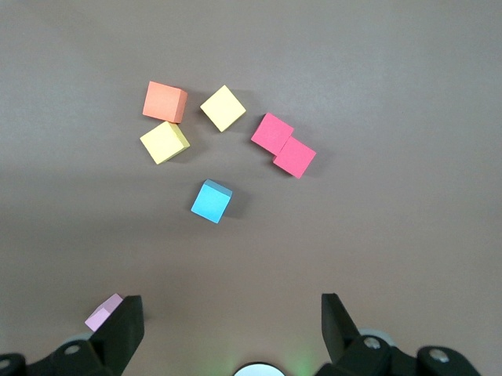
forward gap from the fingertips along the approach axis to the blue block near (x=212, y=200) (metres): 0.427
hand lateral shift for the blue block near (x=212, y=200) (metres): left: 0.062
